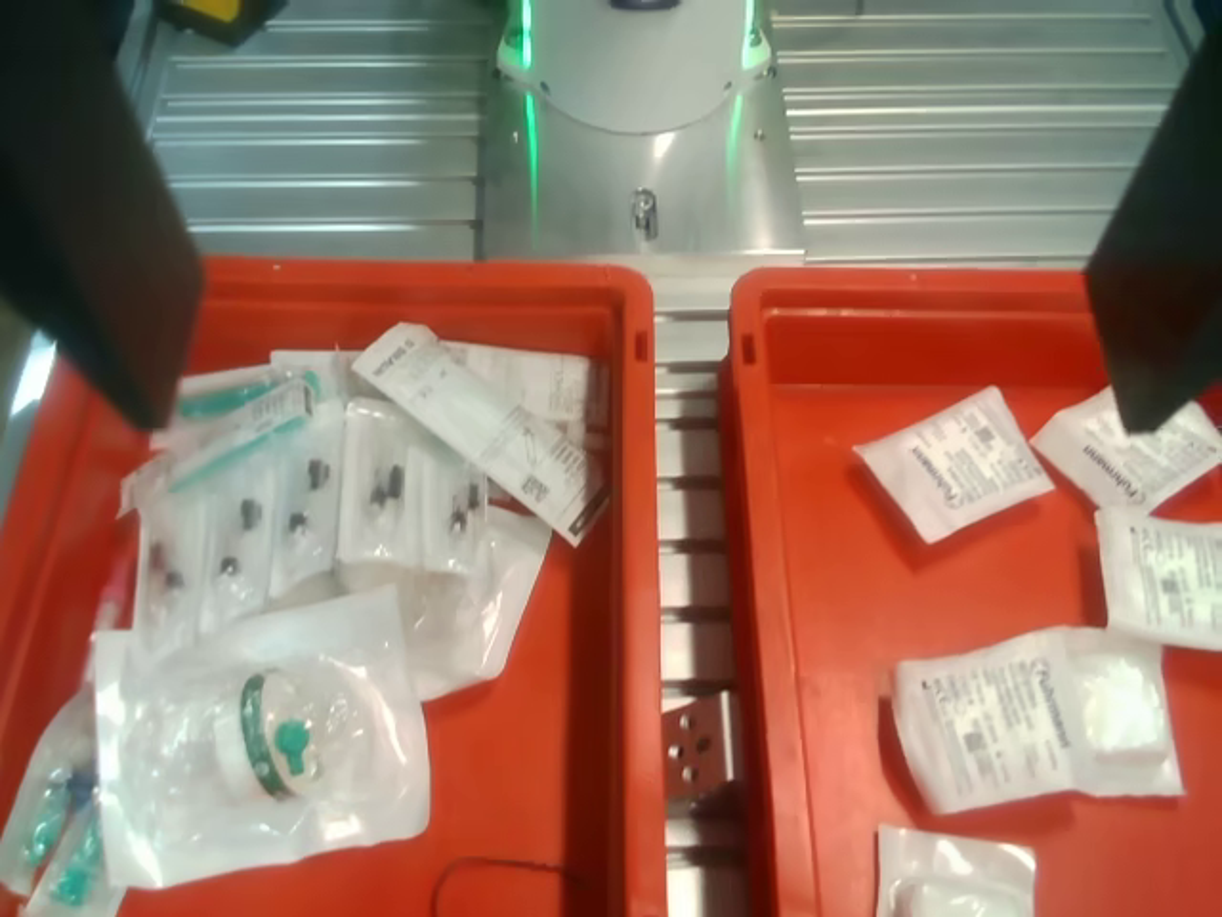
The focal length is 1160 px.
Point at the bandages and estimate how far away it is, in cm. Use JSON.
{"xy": [955, 459], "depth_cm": 61.8}
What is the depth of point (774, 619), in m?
0.512
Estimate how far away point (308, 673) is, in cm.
53.2
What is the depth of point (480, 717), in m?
0.561
